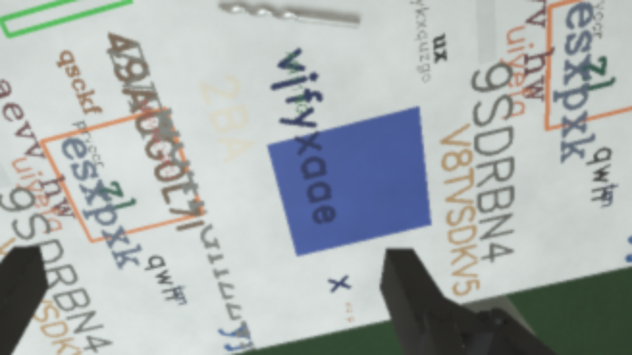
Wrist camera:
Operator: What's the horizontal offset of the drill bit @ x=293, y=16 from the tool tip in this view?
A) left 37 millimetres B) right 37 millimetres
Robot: B)
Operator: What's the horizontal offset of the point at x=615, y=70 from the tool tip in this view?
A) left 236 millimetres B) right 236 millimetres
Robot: B)
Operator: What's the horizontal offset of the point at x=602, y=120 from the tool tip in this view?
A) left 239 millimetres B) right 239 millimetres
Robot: B)
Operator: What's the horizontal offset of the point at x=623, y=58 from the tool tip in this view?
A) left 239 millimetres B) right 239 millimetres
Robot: B)
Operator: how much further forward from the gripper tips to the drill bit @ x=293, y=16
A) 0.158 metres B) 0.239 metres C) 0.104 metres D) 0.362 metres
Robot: A)
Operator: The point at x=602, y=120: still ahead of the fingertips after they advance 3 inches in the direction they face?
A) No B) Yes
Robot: B)
